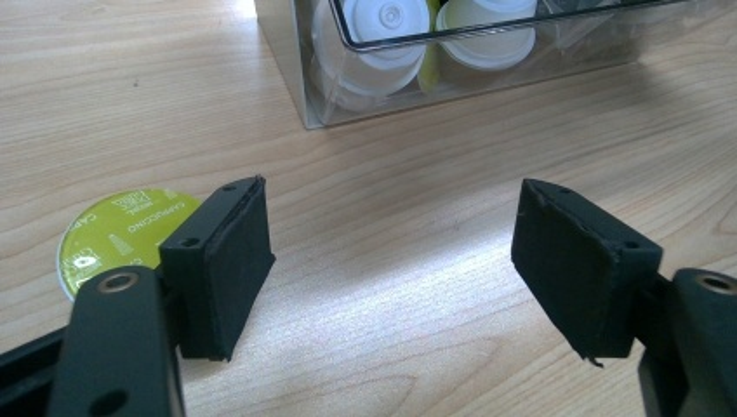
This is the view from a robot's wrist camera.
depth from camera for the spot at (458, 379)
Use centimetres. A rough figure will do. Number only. 15
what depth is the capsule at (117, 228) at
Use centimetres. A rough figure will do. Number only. 13
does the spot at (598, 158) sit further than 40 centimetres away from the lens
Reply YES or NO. NO
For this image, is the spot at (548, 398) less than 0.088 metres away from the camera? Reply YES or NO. NO
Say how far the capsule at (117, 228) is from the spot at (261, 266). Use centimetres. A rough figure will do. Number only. 7
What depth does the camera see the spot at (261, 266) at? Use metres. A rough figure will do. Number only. 0.09
